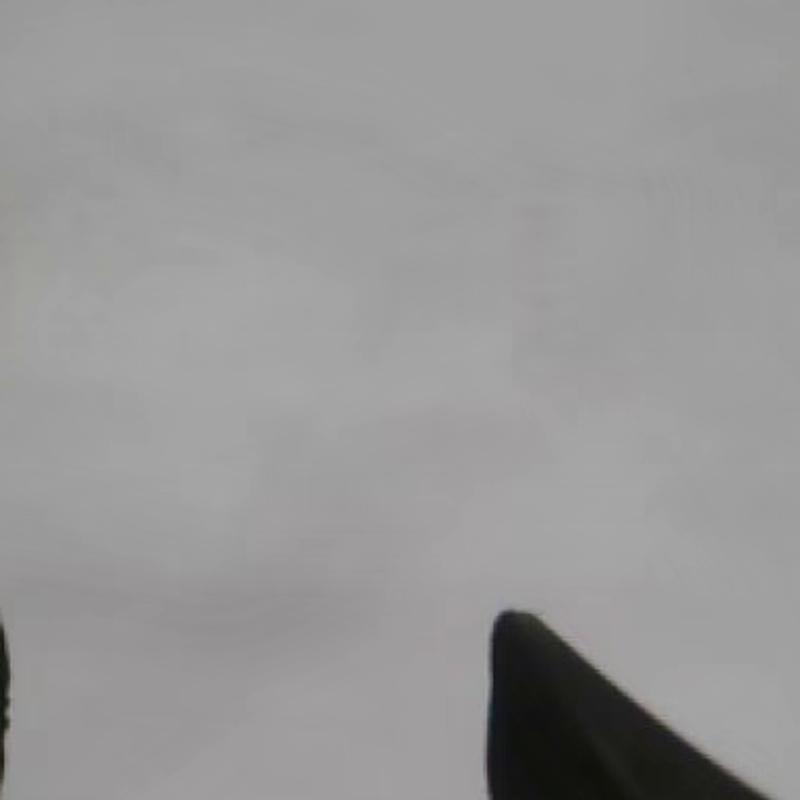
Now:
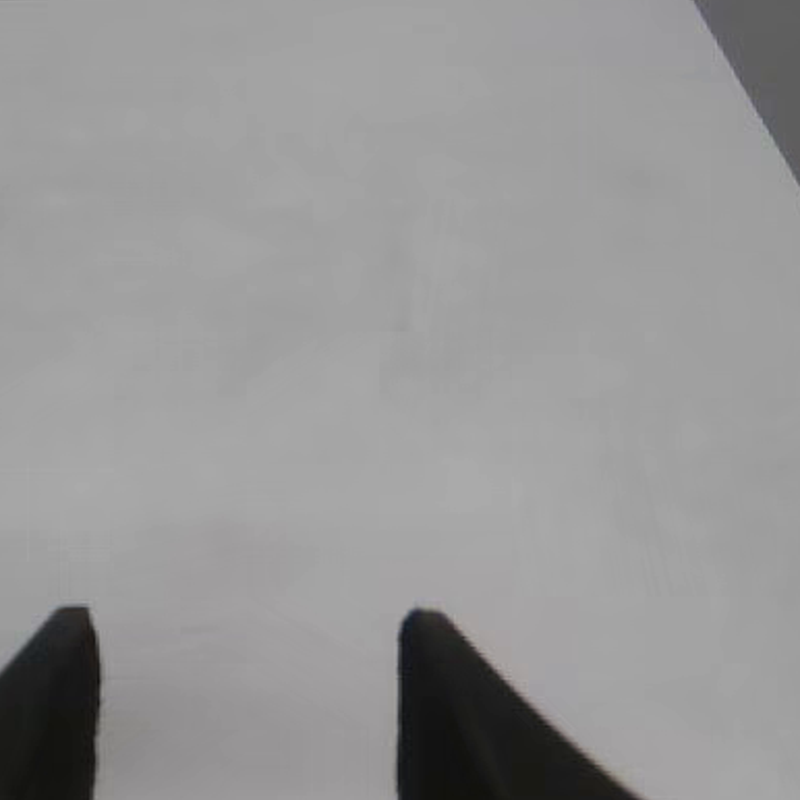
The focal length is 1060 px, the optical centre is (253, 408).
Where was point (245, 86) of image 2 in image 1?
[403, 20]
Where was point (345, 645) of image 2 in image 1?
[449, 630]
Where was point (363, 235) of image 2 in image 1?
[510, 200]
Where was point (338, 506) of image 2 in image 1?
[456, 488]
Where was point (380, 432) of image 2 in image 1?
[506, 415]
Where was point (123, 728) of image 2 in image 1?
[229, 682]
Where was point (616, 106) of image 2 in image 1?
[796, 81]
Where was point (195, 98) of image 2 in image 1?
[350, 30]
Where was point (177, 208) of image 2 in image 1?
[321, 151]
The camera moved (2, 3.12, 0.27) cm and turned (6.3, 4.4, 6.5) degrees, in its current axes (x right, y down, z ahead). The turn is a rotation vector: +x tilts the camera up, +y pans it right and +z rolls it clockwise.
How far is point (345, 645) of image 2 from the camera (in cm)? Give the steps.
Match in image 1: (449, 630)
Lens distortion: small
Corrected for the turn = (449, 630) rotated by (-6.3, -4.4, -6.5) degrees = (401, 732)
Disparity in y = 732 - 645 = 87 px
Pixels from centre = 732 - 408 = 324 px
Depth = (focal length · move down - pixels from centre · move ahead) / disparity = (1060 · 3.12 - 324 · 0.27) / 87 = (3307.2 - 87.48) / 87 = 3219.72 / 87 = 37.0 cm
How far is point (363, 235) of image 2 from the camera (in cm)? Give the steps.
Match in image 1: (510, 200)
Lens distortion: small
Corrected for the turn = (510, 200) rotated by (-6.3, -4.4, -6.5) degrees = (404, 299)
Disparity in y = 299 - 235 = 64 px
Pixels from centre = 299 - 408 = -109 px
Depth = (focal length · move down - pixels from centre · move ahead) / disparity = (1060 · 3.12 - (-109) · 0.27) / 64 = (3307.2 - (-29.43)) / 64 = 3336.63 / 64 = 52.1 cm
